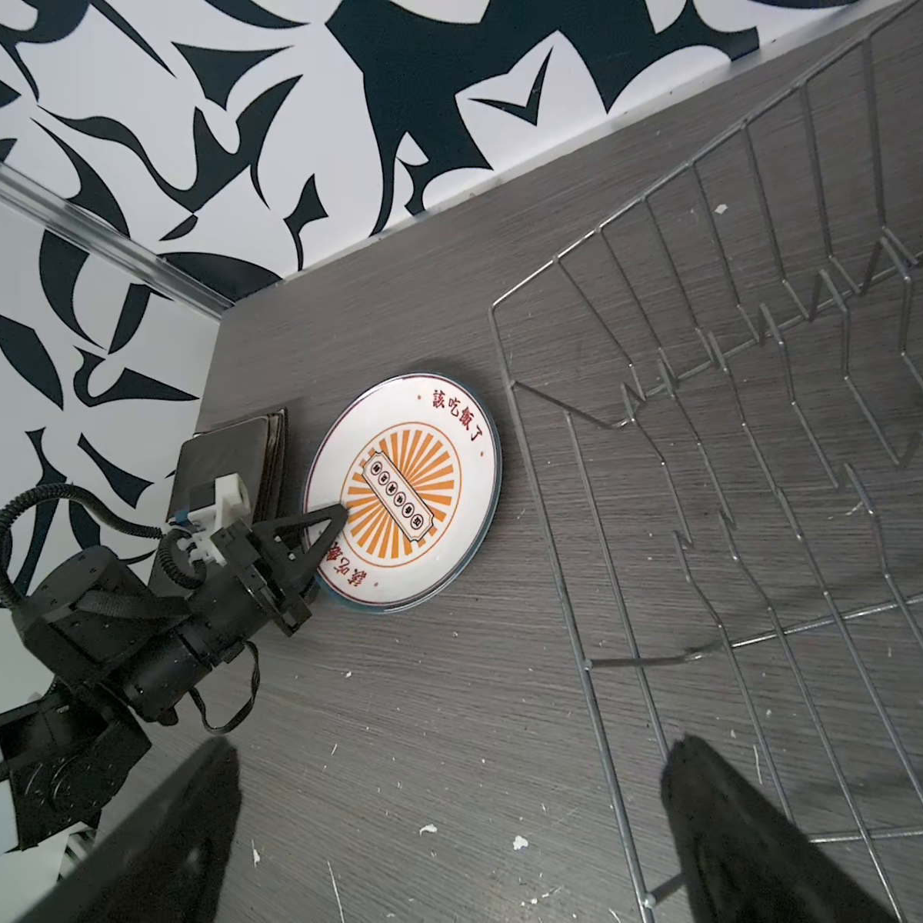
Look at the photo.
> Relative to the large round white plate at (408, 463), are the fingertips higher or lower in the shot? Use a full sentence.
The fingertips are lower in the shot.
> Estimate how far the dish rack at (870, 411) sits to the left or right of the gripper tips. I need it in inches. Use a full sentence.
For the fingers to line up with the dish rack at (870, 411), the hand should shift 8.8 in right.
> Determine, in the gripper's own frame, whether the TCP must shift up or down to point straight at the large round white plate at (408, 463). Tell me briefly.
It's down.
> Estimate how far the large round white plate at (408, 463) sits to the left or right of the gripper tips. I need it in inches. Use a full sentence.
For the fingers to line up with the large round white plate at (408, 463), the hand should shift 1.5 in left.
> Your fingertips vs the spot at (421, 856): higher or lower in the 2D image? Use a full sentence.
The fingertips are higher in the 2D image.
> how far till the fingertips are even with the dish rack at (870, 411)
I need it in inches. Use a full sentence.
Measured along the approach axis, the fingertips are short of the dish rack at (870, 411) by 7.6 in.
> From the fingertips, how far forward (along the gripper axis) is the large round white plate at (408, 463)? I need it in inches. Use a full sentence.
Only counting the approach direction, the large round white plate at (408, 463) is forward of the fingertip plane by 14.1 in.
